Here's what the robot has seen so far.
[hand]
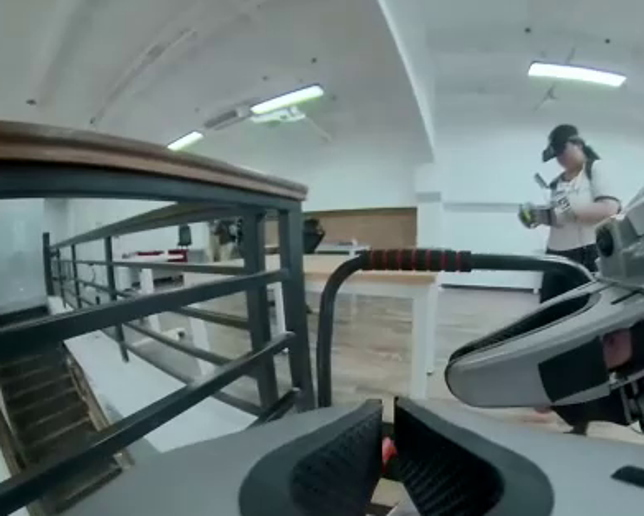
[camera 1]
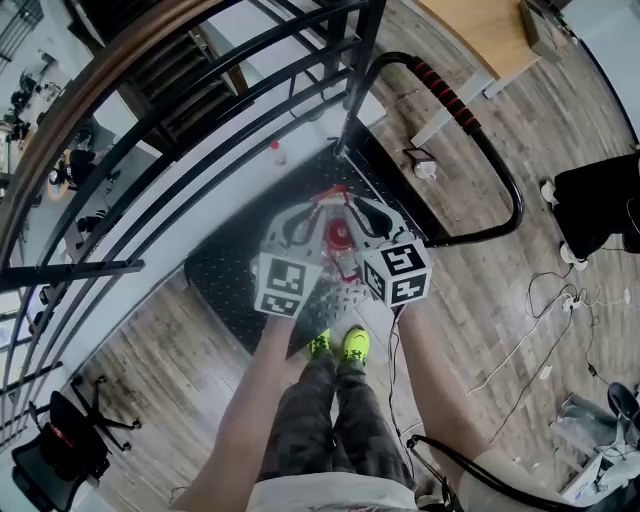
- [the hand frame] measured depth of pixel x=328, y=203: 485 centimetres
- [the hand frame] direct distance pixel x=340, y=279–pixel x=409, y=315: 244 centimetres
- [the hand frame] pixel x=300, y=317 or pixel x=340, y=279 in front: pixel x=340, y=279
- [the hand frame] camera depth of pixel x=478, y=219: 362 centimetres
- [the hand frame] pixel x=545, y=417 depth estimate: 77 centimetres
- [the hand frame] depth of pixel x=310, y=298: 369 centimetres
